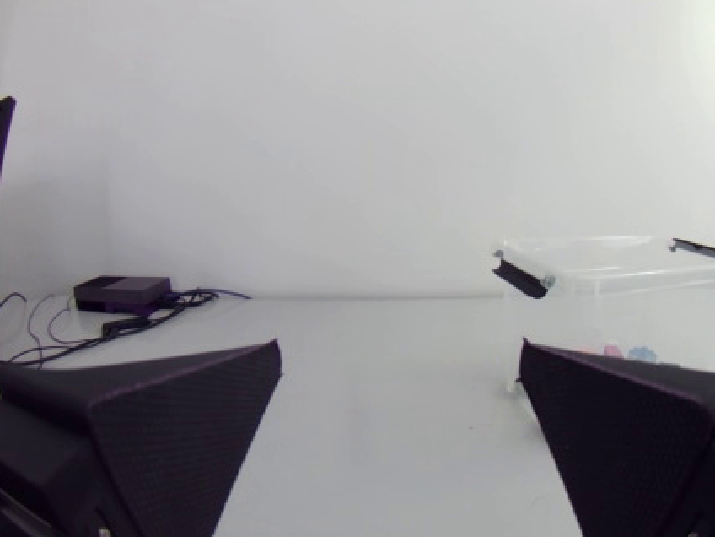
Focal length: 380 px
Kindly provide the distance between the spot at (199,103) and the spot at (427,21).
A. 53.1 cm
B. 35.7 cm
A. 53.1 cm
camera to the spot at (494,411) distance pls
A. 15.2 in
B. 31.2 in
A. 15.2 in
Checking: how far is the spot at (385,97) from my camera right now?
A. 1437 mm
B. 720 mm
B. 720 mm
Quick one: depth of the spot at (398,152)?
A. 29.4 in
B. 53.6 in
A. 29.4 in
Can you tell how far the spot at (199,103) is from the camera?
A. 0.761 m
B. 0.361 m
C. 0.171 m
A. 0.761 m
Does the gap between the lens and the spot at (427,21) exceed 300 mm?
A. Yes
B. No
A. Yes
